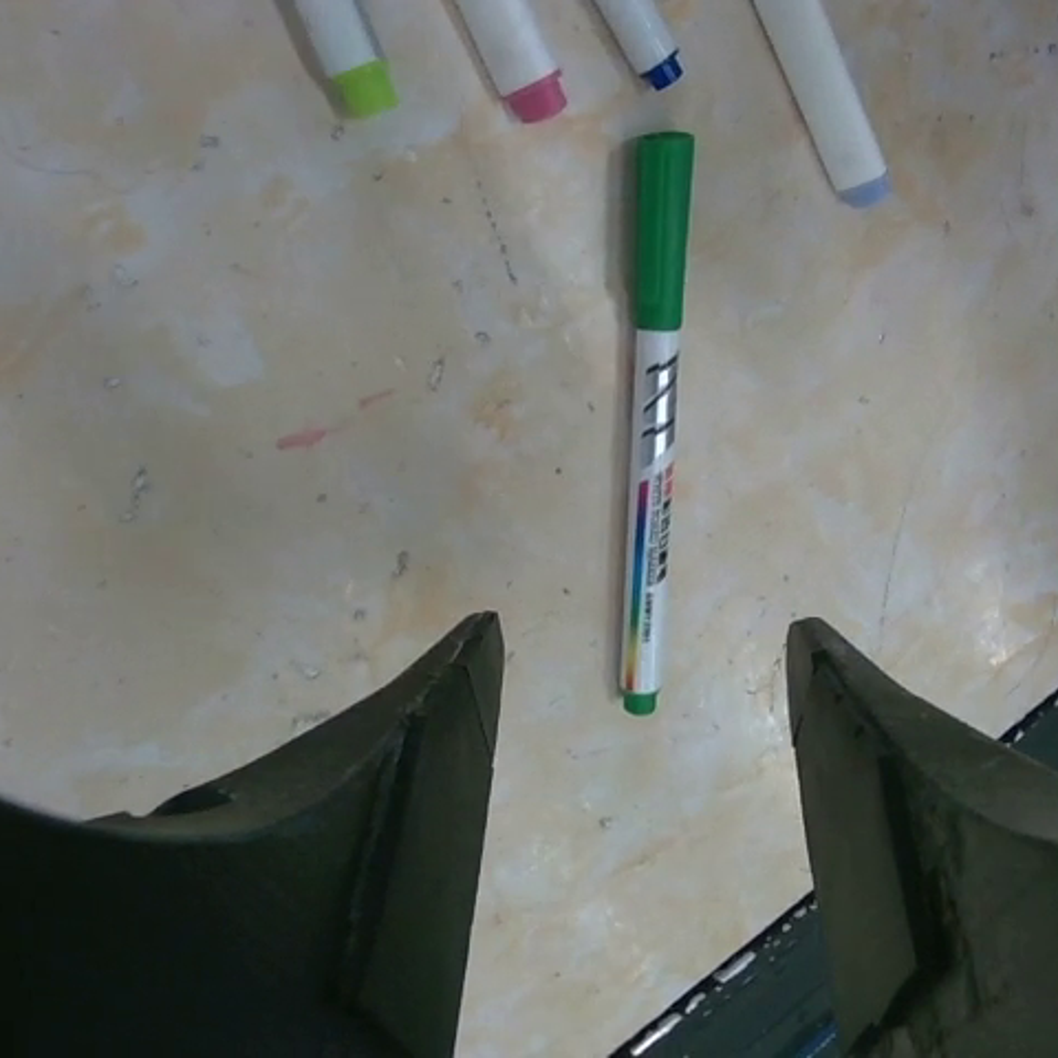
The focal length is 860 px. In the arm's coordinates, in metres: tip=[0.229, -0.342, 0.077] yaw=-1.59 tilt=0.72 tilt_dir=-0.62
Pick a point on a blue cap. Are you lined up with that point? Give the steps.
Blue cap: pixel (664, 76)
Spot straight below the gripper: (531, 540)
Gap right in the picture: about 0.029 m
Gap up in the picture: about 0.101 m
Picture right, in the arm's axes = (cos(yaw), sin(yaw)) = (cos(-1.59), sin(-1.59)) = (-0.019, -1.000)
Picture up, in the arm's axes = (-sin(yaw), cos(yaw)) = (1.000, -0.019)
Move = gap right * picture right + gap up * picture up = 0.029 * (-0.019, -1.000) + 0.101 * (1.000, -0.019) = (0.100, -0.031) m
New position = tip + move = (0.229, -0.342) + (0.100, -0.031) = (0.329, -0.373) m
Distance to move = sqrt(0.100^2 + (-0.031)^2) = 0.105 m
Lined up (within 0.02 m)? 0.105 >= 0.02, so no
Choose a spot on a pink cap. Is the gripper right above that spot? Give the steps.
Pink cap: pixel (536, 100)
Spot straight below the gripper: (531, 540)
Gap right in the picture: about 0.000 m
Gap up in the picture: about 0.094 m
Picture right, in the arm's axes = (cos(yaw), sin(yaw)) = (cos(-1.59), sin(-1.59)) = (-0.019, -1.000)
Picture up, in the arm's axes = (-sin(yaw), cos(yaw)) = (1.000, -0.019)
Move = gap right * picture right + gap up * picture up = 0.000 * (-0.019, -1.000) + 0.094 * (1.000, -0.019) = (0.094, -0.002) m
New position = tip + move = (0.229, -0.342) + (0.094, -0.002) = (0.323, -0.344) m
Distance to move = sqrt(0.094^2 + (-0.002)^2) = 0.094 m
Lined up (within 0.02 m)? 0.094 >= 0.02, so no
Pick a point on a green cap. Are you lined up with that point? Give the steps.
Green cap: pixel (664, 153)
Spot straight below the gripper: (531, 540)
Gap right in the picture: about 0.027 m
Gap up in the picture: about 0.086 m
Picture right, in the arm's axes = (cos(yaw), sin(yaw)) = (cos(-1.59), sin(-1.59)) = (-0.019, -1.000)
Picture up, in the arm's axes = (-sin(yaw), cos(yaw)) = (1.000, -0.019)
Move = gap right * picture right + gap up * picture up = 0.027 * (-0.019, -1.000) + 0.086 * (1.000, -0.019) = (0.085, -0.029) m
New position = tip + move = (0.229, -0.342) + (0.085, -0.029) = (0.314, -0.371) m
Distance to move = sqrt(0.085^2 + (-0.029)^2) = 0.090 m
Lined up (within 0.02 m)? 0.090 >= 0.02, so no
